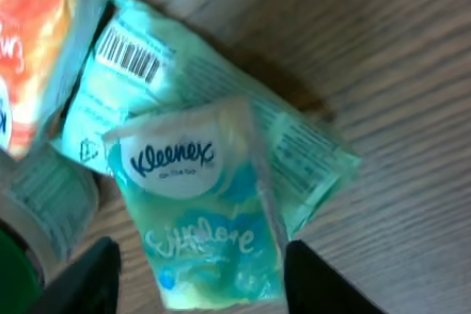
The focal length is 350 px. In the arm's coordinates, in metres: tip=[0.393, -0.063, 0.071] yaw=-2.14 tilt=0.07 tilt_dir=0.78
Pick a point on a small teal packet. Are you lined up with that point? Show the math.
Small teal packet: at (186, 156)
Where the gripper would land: (214, 209)
Offset right in the picture: about -0.010 m
Offset up in the picture: about 0.017 m
Picture right, in the arm's axes = (cos(yaw), sin(yaw)) = (cos(-2.14), sin(-2.14)) = (-0.539, -0.842)
Picture up, in the arm's axes = (-sin(yaw), cos(yaw)) = (0.842, -0.539)
Move = offset right * picture right + offset up * picture up = -0.010 * (-0.539, -0.842) + 0.017 * (0.842, -0.539) = (0.020, -0.001) m
New position = tip + move = (0.393, -0.063) + (0.020, -0.001) = (0.413, -0.064) m
Length of the move = sqrt(0.020^2 + (-0.001)^2) = 0.02002 m
Lined up (within 0.02 m)? 0.02002 >= 0.02, so no
